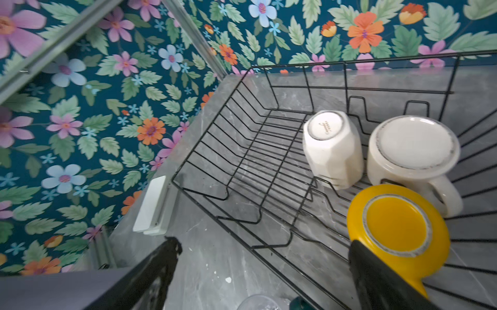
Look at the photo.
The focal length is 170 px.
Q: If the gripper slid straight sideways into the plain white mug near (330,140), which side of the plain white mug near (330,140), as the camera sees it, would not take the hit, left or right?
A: right
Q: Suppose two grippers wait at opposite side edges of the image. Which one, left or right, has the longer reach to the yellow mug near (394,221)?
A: left
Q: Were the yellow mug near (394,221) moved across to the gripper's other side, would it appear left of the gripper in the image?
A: yes
